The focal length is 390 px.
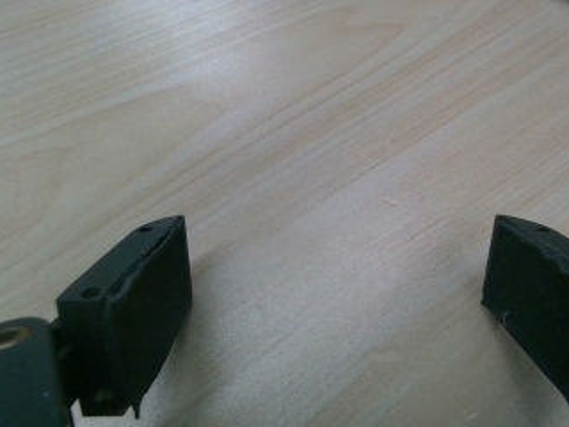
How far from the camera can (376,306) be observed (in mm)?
101

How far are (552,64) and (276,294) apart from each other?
0.452 feet

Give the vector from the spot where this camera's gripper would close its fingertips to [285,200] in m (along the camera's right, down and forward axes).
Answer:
(-0.014, -0.012, 0.005)

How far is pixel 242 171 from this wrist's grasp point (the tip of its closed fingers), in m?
0.04

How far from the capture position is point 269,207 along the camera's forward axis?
0.384ft

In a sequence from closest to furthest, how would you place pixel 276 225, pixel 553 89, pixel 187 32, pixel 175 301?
pixel 175 301 < pixel 276 225 < pixel 553 89 < pixel 187 32

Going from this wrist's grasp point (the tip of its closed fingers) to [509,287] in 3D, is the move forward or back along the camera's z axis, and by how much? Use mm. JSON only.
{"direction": "back", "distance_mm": 33}

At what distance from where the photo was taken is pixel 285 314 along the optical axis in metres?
0.10

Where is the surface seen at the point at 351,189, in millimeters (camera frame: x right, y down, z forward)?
(21, -7, 119)

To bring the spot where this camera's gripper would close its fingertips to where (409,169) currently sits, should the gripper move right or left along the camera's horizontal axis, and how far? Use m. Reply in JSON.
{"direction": "right", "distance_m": 0.026}

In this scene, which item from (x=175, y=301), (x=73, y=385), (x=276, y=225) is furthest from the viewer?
(x=276, y=225)

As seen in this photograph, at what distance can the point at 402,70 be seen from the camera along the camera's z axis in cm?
14.4

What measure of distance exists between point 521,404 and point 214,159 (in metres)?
0.11

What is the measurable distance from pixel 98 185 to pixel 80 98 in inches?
1.59

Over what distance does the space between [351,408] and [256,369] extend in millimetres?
24

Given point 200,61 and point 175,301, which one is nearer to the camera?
point 175,301

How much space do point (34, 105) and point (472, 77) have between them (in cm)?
16.0

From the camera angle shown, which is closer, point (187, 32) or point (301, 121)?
point (301, 121)

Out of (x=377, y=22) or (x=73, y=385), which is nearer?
(x=73, y=385)

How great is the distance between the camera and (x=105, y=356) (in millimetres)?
62

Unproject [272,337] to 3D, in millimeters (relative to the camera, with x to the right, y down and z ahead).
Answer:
(-3, 32, 99)

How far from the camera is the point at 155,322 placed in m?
0.07

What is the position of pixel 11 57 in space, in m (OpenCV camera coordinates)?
(-0.106, -0.060, 0.153)

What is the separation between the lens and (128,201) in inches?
4.70

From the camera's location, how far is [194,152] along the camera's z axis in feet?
0.42

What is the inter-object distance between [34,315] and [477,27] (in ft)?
0.61

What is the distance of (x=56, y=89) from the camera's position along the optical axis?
14.4cm
